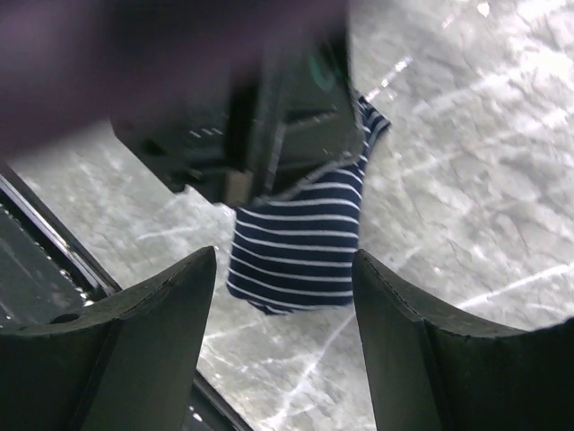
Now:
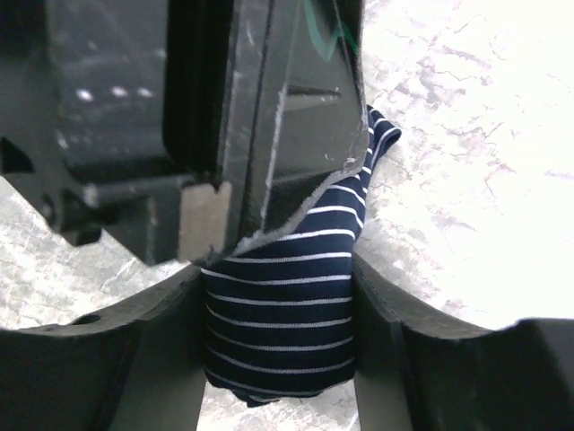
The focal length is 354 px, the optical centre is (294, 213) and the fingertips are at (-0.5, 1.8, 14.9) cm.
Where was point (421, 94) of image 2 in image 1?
[406, 92]
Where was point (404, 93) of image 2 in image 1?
[394, 90]
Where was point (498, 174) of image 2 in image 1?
[462, 157]
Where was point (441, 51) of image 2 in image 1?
[424, 59]
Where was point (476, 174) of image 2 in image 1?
[443, 156]
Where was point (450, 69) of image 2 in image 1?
[430, 73]
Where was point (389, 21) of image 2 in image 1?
[385, 33]
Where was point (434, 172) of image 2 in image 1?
[410, 152]
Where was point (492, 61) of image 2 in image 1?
[464, 68]
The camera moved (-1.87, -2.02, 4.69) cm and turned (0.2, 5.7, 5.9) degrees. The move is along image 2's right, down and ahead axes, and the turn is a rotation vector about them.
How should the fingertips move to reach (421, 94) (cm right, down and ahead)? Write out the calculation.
Match in image 1: (406, 92)
Lens distortion: small
With the camera's turn undone = (406, 92) rotated by (-0.2, -5.7, -5.9) degrees = (356, 87)
Disparity in x = 356 - 421 = -65 px
Pixels from centre = 356 - 294 = 62 px
Depth = (focal length · move right - pixels from centre · move ahead) / disparity = (354 · (-1.87) - 62 · 4.69) / (-65) = (-661.98 - 290.78) / (-65) = -952.76 / (-65) = 14.7 cm
Right of the camera = (x - centre x) · depth / focal length = (421 - 294) · 14.7 / 354 = 5.3 cm
Down from the camera = (y - centre y) · depth / focal length = (94 - 213) · 14.7 / 354 = -4.9 cm
From the fingertips = (right, down, depth) - fingertips = (5.3, -4.9, 14.7) - (-0.5, 1.8, 14.9) = (5.8, -6.7, -0.2) cm
Between the fingers? no
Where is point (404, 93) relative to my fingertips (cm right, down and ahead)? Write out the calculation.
Match in image 1: (394, 90)
Lens distortion: small
With the camera's turn undone = (394, 90) rotated by (-0.2, -5.7, -5.9) degrees = (344, 86)
Disparity in x = 344 - 404 = -60 px
Pixels from centre = 344 - 294 = 50 px
Depth = (focal length · move right - pixels from centre · move ahead) / disparity = (354 · (-1.87) - 50 · 4.69) / (-60) = (-661.98 - 234.5) / (-60) = -896.48 / (-60) = 14.9 cm
Right of the camera = (x - centre x) · depth / focal length = (404 - 294) · 14.9 / 354 = 4.6 cm
Down from the camera = (y - centre y) · depth / focal length = (93 - 213) · 14.9 / 354 = -5.1 cm
From the fingertips = (right, down, depth) - fingertips = (4.6, -5.1, 14.9) - (-0.5, 1.8, 14.9) = (5.1, -6.9, 0.0) cm
Between the fingers? no
